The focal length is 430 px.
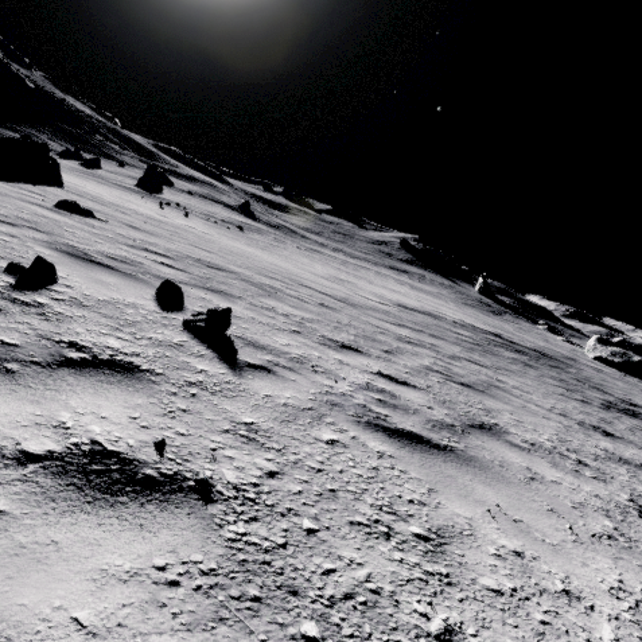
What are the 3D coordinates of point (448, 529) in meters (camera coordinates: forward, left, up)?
(2.33, -0.67, -1.08)

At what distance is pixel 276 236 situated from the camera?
33169 millimetres

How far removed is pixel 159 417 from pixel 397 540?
1292 mm

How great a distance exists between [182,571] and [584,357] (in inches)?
1860

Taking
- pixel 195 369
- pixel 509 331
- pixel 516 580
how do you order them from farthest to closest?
pixel 509 331 → pixel 195 369 → pixel 516 580

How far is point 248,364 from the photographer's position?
3693 millimetres

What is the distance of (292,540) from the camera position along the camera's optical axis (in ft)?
5.69

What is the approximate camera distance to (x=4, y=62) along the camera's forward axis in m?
50.3

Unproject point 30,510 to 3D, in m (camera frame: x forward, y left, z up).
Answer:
(1.37, 0.89, -0.57)

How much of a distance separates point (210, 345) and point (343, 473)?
1814 millimetres

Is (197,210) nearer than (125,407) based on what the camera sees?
No

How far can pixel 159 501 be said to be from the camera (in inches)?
64.7

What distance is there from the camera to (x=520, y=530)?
2666mm

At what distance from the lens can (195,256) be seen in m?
9.71

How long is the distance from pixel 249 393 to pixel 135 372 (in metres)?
0.78

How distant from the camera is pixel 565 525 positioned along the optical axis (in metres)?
3.02

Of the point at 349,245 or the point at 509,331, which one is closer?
the point at 509,331

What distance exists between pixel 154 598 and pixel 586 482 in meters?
4.47

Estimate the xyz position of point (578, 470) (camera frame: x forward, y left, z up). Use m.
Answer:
(4.73, -2.75, -1.58)

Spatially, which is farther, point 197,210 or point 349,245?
point 349,245

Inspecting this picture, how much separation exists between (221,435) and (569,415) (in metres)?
8.61

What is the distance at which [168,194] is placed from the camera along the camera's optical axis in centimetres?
3376

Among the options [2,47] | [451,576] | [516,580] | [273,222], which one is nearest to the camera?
[451,576]
